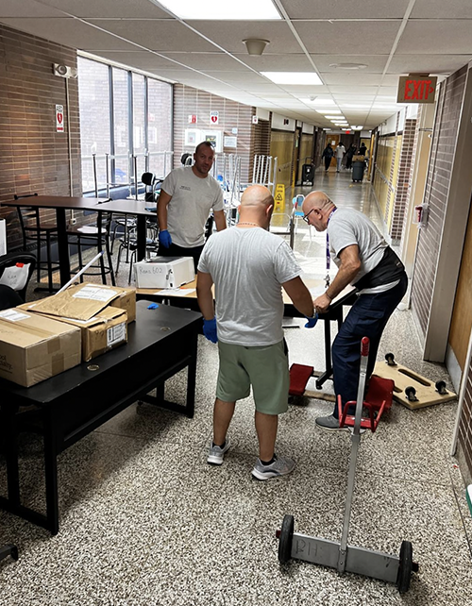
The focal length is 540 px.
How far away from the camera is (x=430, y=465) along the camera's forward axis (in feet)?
9.98

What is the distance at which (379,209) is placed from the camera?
1494 centimetres

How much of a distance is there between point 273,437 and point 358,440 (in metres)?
0.86

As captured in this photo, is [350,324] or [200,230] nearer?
[350,324]

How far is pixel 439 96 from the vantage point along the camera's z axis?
5.56m

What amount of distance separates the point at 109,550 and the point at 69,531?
0.75 feet

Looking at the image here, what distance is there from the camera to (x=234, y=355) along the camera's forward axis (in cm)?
270

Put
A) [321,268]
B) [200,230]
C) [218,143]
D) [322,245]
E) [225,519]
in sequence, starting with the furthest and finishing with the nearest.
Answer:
[218,143] → [322,245] → [321,268] → [200,230] → [225,519]

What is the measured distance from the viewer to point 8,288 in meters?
3.13

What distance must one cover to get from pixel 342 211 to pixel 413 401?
1446mm

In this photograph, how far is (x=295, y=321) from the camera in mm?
5512

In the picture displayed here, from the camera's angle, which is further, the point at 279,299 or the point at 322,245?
the point at 322,245

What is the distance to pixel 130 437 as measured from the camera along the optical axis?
126 inches

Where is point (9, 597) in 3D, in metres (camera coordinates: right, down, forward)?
(-0.85, 1.11, 2.06)

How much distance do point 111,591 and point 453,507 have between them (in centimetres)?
167

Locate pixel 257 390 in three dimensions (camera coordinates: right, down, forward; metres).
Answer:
(0.11, 0.43, 2.71)

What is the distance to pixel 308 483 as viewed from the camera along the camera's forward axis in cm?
283

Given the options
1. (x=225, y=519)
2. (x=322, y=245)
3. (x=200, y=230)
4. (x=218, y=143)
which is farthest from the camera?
(x=218, y=143)

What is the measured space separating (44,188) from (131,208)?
210cm

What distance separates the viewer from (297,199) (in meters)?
4.69

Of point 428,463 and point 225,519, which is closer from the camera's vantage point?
point 225,519

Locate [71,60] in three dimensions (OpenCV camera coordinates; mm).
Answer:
(-2325, -3418, 7688)

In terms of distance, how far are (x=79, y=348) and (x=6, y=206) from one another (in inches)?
177
